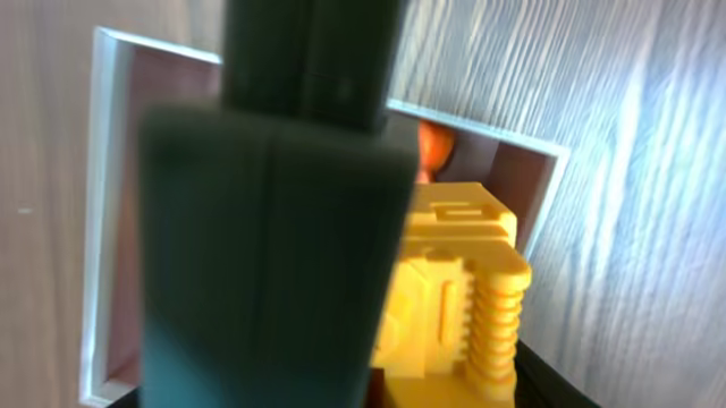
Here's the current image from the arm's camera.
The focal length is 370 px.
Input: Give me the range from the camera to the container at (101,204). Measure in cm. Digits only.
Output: 26
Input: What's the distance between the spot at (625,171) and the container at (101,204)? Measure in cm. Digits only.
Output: 35
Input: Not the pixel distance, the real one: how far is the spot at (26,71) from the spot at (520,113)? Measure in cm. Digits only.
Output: 32
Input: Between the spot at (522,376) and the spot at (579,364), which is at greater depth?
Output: spot at (579,364)
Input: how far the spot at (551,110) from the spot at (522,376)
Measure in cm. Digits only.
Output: 20
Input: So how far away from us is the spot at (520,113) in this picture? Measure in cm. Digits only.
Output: 22
